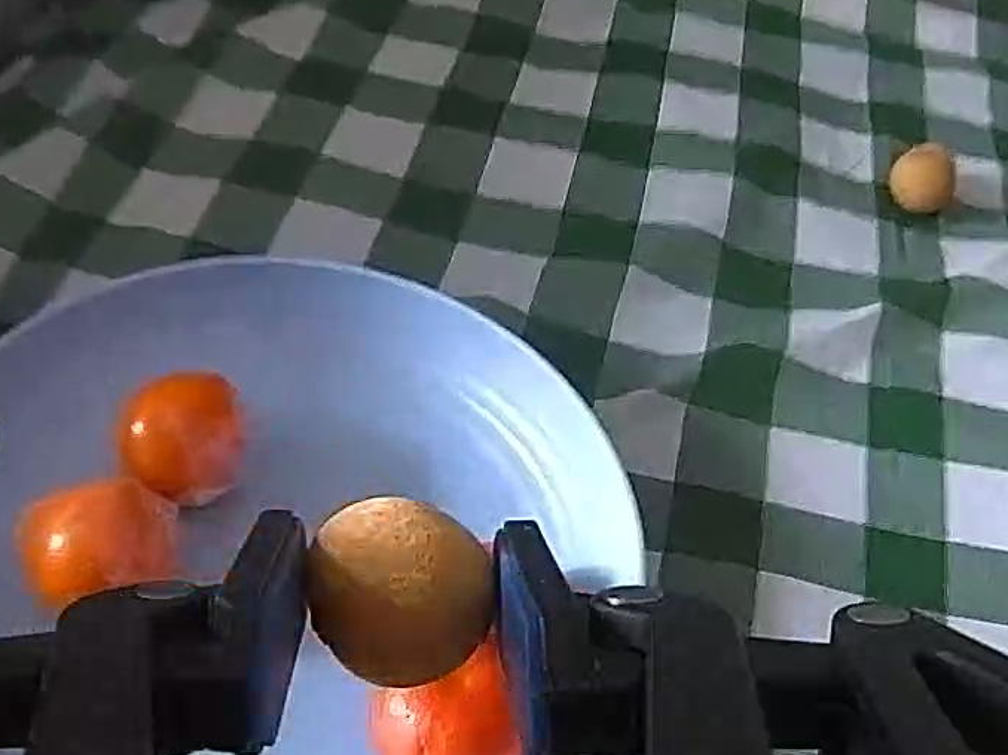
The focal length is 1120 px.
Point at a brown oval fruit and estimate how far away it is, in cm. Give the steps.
Pixel: (400, 586)
Endpoints: (400, 497), (400, 687)
Size in the image = 687 - 497 = 190 px
True size ≈ 2.3 cm
Distance from the camera = focal length × true size / size in the image = 1120 × 2.3 / 190 = 13.6 cm
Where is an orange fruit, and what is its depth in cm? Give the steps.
Pixel: (177, 431)
Endpoints: (116, 438), (244, 438)
Size in the image = 244 - 116 = 128 px
True size ≈ 3.3 cm
Distance from the camera = focal length × true size / size in the image = 1120 × 3.3 / 128 = 28.9 cm
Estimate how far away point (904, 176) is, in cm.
39.1
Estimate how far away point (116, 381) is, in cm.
30.8
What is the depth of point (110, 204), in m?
0.383
